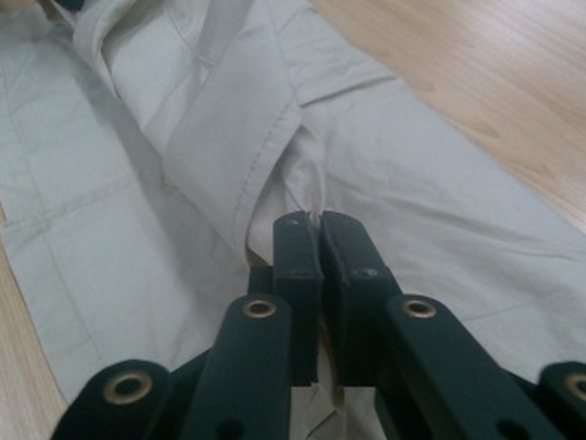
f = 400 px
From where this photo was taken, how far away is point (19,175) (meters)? Approximately 0.186 meters.
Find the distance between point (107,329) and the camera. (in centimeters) Approximately 14.7 centimeters.
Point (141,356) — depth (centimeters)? Approximately 14.3 centimeters.
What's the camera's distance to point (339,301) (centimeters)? Approximately 7.9 centimeters.
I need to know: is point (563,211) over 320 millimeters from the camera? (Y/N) N.
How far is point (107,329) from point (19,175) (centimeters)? Approximately 9.7 centimeters.
